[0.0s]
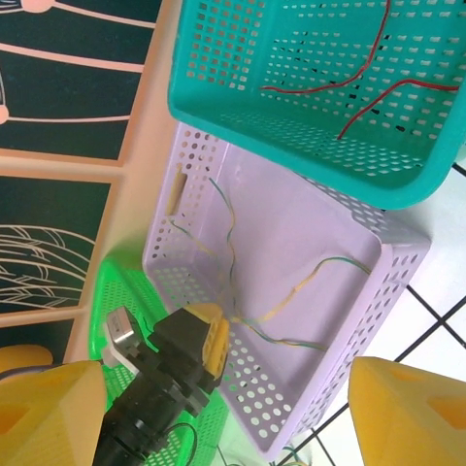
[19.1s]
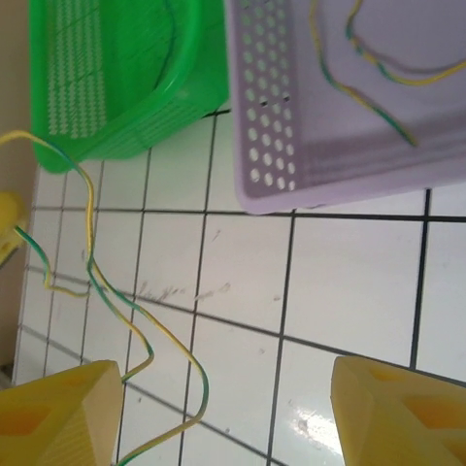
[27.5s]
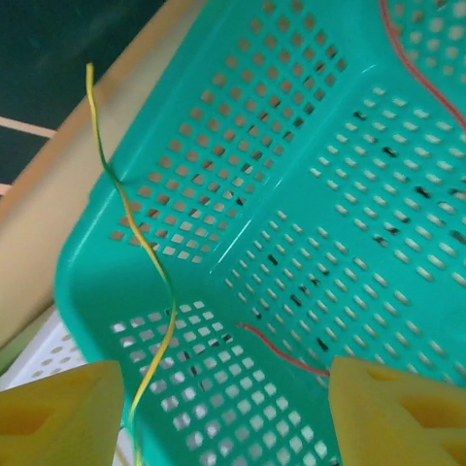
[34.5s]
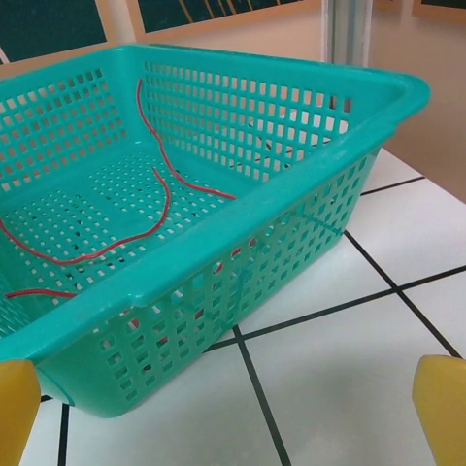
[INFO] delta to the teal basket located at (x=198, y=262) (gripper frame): 0.008 m to the left, 0.012 m up and 0.035 m forward
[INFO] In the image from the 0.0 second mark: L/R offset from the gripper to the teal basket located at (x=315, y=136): 0.087 m to the right
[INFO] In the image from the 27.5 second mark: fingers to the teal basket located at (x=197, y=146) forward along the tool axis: 0.150 m
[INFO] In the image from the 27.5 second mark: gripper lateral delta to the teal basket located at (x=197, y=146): 0.014 m to the left
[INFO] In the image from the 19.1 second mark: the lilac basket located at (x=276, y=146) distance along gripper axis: 0.224 m
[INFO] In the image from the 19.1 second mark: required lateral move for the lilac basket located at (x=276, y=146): right
